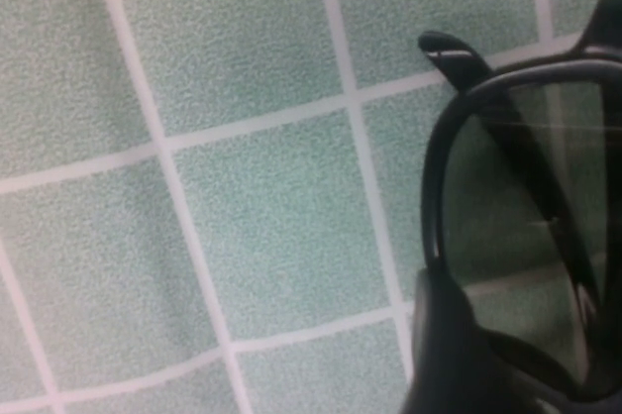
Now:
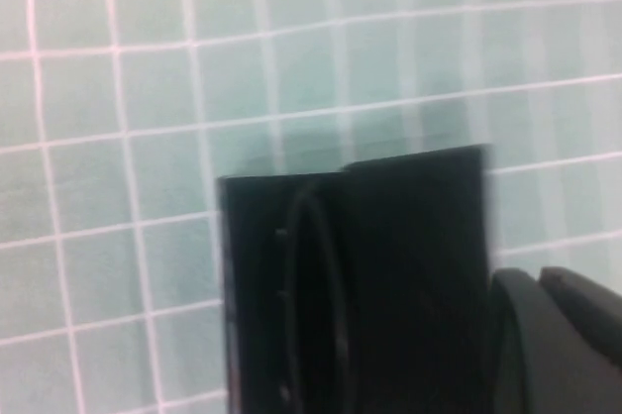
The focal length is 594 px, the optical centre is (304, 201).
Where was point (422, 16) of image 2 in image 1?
out of view
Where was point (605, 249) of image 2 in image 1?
out of view
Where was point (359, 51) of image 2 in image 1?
out of view
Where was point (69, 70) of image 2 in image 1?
out of view
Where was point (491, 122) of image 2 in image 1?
out of view
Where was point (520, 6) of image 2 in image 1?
out of view
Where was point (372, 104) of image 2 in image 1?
out of view
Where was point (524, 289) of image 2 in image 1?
on the gripper
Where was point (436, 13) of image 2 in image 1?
out of view
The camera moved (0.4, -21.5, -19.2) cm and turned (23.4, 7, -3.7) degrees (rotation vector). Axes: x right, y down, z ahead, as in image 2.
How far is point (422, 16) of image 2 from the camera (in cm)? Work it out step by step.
Match in image 1: out of view, so can't triangulate
Estimated depth ≈ 36.1 cm
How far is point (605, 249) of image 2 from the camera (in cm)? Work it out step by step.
Match in image 1: out of view, so can't triangulate
Estimated depth ≈ 37.4 cm
